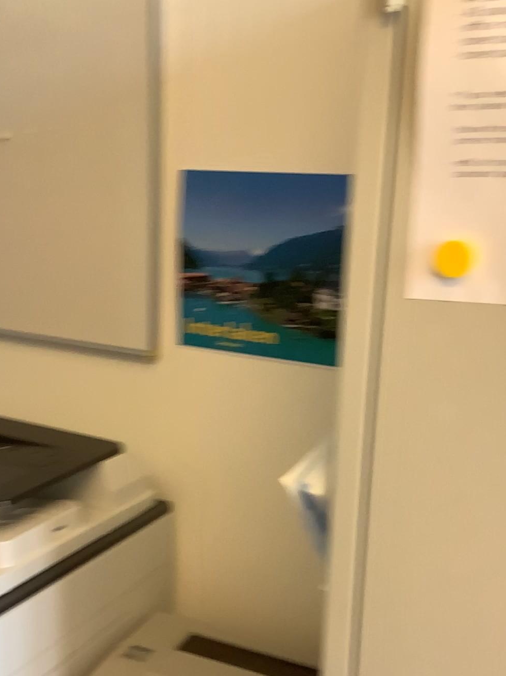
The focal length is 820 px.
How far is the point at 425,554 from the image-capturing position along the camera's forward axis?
72cm

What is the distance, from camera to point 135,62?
1.36 m

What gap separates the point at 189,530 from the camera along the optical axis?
1461 mm

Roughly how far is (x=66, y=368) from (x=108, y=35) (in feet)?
1.93

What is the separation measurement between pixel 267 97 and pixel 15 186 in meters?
0.52

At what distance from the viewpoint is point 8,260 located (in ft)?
5.12

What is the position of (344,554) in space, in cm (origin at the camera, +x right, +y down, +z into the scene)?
(8, 20, 76)

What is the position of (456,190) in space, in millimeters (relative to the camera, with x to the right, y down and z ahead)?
(160, -116, 660)

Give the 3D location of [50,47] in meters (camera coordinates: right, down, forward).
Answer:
(-0.35, -0.50, 1.43)

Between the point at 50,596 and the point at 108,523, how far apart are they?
0.16m

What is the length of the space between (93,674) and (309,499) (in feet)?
1.57

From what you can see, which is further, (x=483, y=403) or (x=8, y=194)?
(x=8, y=194)

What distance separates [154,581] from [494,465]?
2.80 feet

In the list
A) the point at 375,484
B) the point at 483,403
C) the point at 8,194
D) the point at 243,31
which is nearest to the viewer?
the point at 483,403

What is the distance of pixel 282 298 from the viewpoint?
1325 mm

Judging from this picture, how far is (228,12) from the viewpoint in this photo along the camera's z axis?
128 cm

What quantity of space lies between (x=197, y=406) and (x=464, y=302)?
0.82 m

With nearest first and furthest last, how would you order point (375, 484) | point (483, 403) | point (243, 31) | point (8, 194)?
point (483, 403), point (375, 484), point (243, 31), point (8, 194)

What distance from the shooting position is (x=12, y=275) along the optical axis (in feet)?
5.13

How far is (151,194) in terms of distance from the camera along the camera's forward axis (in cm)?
139

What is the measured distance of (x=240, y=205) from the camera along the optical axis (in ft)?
4.34

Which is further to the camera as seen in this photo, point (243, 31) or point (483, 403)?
point (243, 31)
